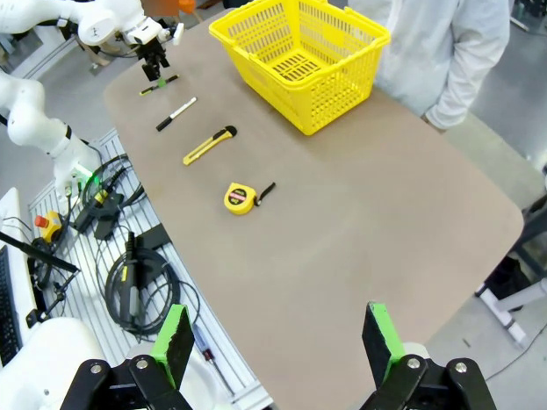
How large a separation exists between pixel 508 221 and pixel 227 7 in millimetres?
2779

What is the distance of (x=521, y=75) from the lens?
176.9cm

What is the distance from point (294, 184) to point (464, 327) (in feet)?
3.819

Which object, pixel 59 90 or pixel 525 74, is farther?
pixel 59 90

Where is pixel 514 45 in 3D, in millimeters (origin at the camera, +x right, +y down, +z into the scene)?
(2084, -1403, 1931)

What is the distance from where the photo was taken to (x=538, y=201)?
48.00 inches

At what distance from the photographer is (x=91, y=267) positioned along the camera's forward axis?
824mm

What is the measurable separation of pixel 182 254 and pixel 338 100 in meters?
0.446

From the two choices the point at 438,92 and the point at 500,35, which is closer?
the point at 500,35

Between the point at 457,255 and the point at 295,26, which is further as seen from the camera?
the point at 295,26

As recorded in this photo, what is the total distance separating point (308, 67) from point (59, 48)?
4379 mm

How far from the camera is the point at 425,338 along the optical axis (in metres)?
0.457

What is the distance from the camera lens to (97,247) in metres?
0.851

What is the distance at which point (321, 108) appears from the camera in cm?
61.3

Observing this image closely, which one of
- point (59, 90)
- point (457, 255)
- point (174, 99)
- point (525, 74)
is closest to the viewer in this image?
point (457, 255)

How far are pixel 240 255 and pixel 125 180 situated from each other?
1.867 ft

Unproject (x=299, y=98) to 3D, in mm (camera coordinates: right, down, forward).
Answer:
(47, -190, 547)

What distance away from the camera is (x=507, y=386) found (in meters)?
1.002

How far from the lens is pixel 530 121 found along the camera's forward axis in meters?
1.591

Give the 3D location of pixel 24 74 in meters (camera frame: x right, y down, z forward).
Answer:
(-3.504, -1.868, 3.218)

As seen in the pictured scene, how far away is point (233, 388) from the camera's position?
609mm

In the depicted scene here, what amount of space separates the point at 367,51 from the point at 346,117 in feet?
0.622

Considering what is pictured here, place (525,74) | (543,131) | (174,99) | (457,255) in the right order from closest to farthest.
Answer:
(457,255) < (174,99) < (543,131) < (525,74)
